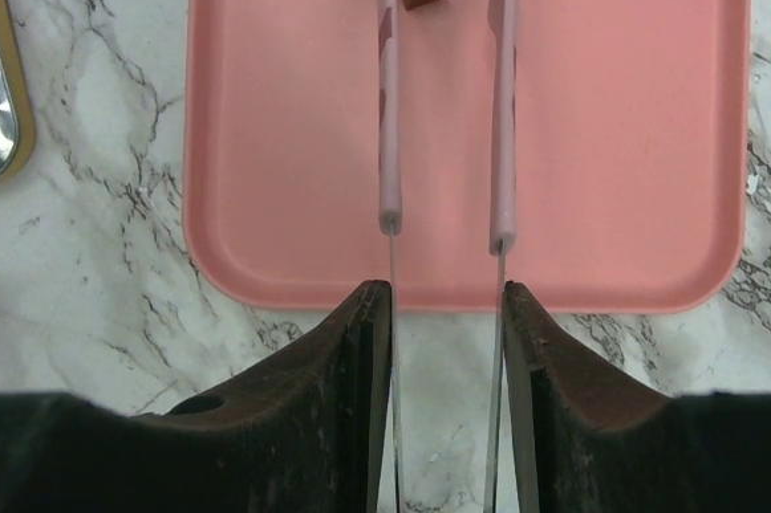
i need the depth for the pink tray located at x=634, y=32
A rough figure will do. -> 24 cm
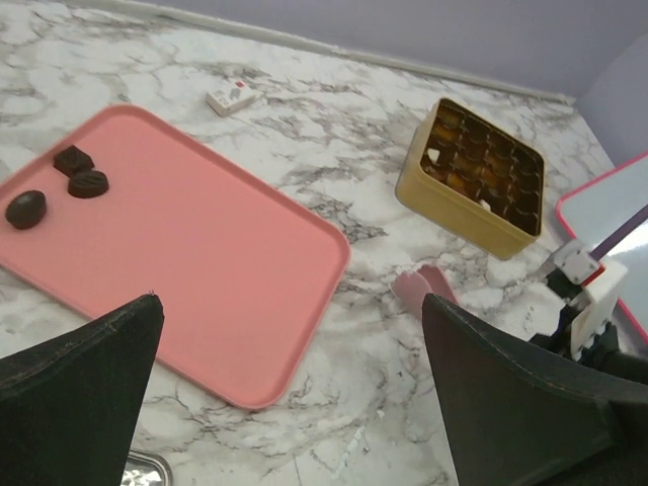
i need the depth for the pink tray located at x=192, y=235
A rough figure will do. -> 43 cm
